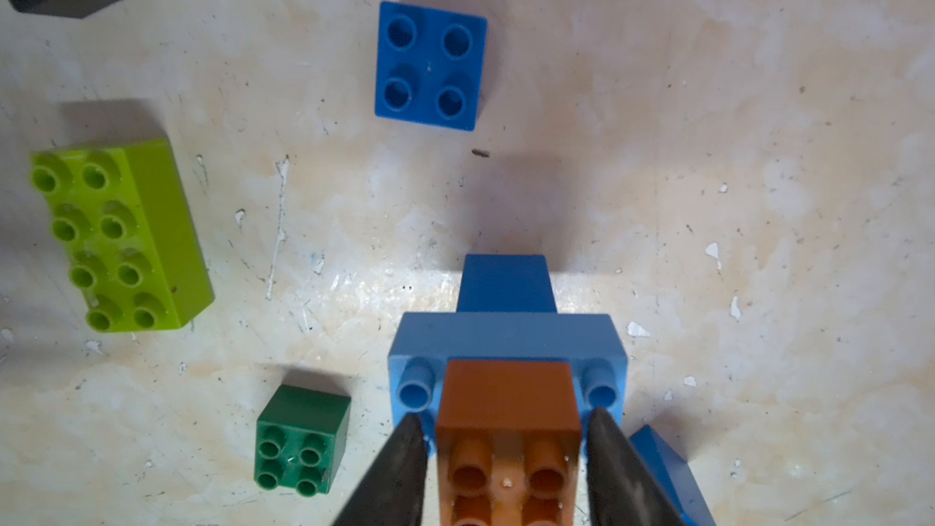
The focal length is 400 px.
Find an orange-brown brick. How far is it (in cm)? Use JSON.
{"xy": [510, 400], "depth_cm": 9.0}
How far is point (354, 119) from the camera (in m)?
0.145
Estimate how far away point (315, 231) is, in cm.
15.7
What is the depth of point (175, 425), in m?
0.185
